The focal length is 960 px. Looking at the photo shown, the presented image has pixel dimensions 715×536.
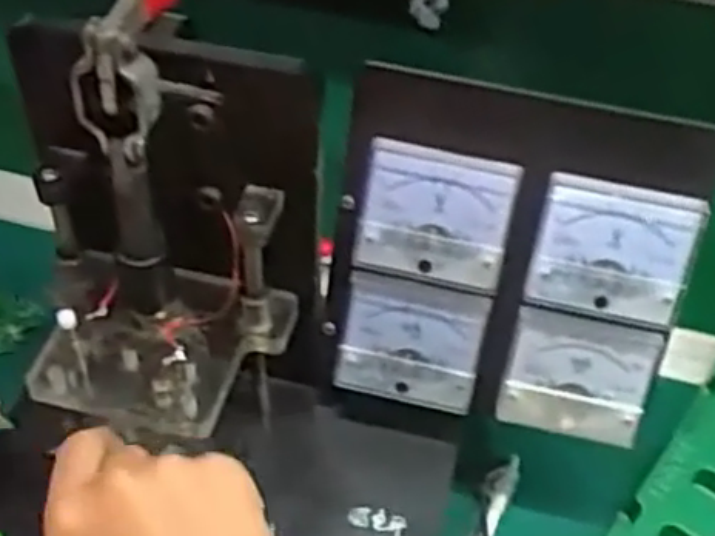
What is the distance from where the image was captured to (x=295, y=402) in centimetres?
48.2

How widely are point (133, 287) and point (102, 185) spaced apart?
4.6cm

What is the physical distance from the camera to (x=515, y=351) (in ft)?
1.415

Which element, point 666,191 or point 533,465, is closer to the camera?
point 666,191

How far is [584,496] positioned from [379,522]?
131 millimetres

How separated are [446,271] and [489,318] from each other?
0.030 m

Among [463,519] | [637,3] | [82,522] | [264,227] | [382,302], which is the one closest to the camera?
[82,522]

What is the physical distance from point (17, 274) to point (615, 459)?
37.7 centimetres

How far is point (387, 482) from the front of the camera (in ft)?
1.473

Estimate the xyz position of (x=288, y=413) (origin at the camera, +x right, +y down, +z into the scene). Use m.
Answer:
(-0.034, 0.073, 0.480)

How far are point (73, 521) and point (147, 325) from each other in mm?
107

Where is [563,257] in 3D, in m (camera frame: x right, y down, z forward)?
(0.088, -0.004, 0.409)

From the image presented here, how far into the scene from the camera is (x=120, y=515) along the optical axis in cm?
32.4

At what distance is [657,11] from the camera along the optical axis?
0.914 m

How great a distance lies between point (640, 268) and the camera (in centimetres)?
40.4

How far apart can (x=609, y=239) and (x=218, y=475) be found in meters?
0.188

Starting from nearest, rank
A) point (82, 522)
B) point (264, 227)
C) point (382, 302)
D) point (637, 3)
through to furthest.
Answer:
point (82, 522) → point (264, 227) → point (382, 302) → point (637, 3)

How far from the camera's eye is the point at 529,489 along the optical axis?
50.5 cm

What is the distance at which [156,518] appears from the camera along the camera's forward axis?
326 millimetres

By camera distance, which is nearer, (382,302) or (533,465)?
(382,302)

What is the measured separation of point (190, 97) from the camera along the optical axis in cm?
36.1

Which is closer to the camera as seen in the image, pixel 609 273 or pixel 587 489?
pixel 609 273

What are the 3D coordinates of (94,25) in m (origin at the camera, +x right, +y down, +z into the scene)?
(-0.086, -0.080, 0.315)
